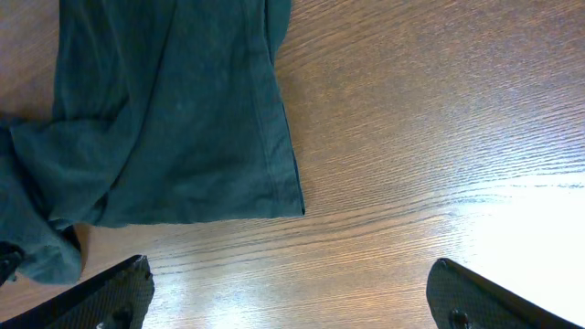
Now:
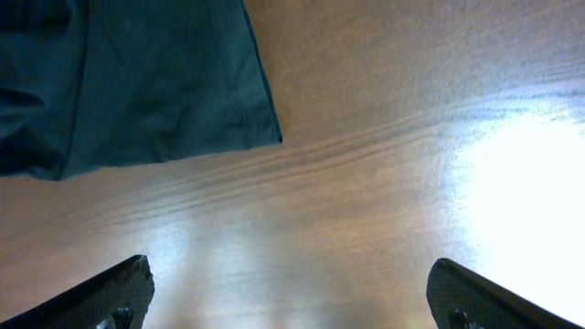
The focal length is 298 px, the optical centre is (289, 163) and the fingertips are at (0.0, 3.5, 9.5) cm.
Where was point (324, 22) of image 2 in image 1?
[348, 114]
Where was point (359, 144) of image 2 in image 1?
[377, 219]
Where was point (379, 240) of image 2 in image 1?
[395, 312]
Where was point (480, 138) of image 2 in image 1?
[489, 220]
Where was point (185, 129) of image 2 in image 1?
[217, 197]
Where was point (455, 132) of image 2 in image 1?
[466, 213]
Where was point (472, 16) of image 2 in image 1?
[475, 117]
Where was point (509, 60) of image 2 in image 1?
[511, 154]
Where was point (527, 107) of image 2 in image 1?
[531, 194]
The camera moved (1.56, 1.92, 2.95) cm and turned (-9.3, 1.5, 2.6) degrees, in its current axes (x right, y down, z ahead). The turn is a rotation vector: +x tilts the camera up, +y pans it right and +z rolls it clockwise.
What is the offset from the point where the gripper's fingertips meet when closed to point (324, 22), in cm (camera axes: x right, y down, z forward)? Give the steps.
Same point in image 1: (348, 114)
Lens distortion: small
With the camera's turn undone = (348, 114) rotated by (9.3, -1.5, -2.6) degrees = (339, 60)
Disparity in y = 60 - 22 = 38 px
Pixels from centre = 60 - 163 = -103 px
Depth = (focal length × move down - pixels from centre × move ahead) / disparity = (298 × 1.92 - (-103) × 2.95) / 38 = (572.16 - (-303.85)) / 38 = 876.01 / 38 = 23.1 cm
Right of the camera = (x - centre x) × depth / focal length = (324 - 289) × 23.1 / 298 = 2.7 cm
Down from the camera = (y - centre y) × depth / focal length = (22 - 163) × 23.1 / 298 = -10.9 cm
Offset = (right, down, depth) - fingertips = (2.7, -10.9, 23.1) - (0.0, 3.5, 9.5) = (2.7, -14.4, 13.6) cm
Would closing now pinch that exact spot? no
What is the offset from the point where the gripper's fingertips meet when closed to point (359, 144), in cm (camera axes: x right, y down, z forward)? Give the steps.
Same point in image 1: (377, 219)
Lens distortion: small
With the camera's turn undone = (377, 219) rotated by (9.3, -1.5, -2.6) degrees = (369, 166)
Disparity in y = 166 - 144 = 22 px
Pixels from centre = 166 - 163 = 3 px
Depth = (focal length × move down - pixels from centre × move ahead) / disparity = (298 × 1.92 - 3 × 2.95) / 22 = (572.16 - 8.85) / 22 = 563.31 / 22 = 25.6 cm
Right of the camera = (x - centre x) × depth / focal length = (359 - 289) × 25.6 / 298 = 6.0 cm
Down from the camera = (y - centre y) × depth / focal length = (144 - 163) × 25.6 / 298 = -1.6 cm
Offset = (right, down, depth) - fingertips = (6.0, -1.6, 25.6) - (0.0, 3.5, 9.5) = (6.0, -5.1, 16.1) cm
Would closing now pinch that exact spot? no
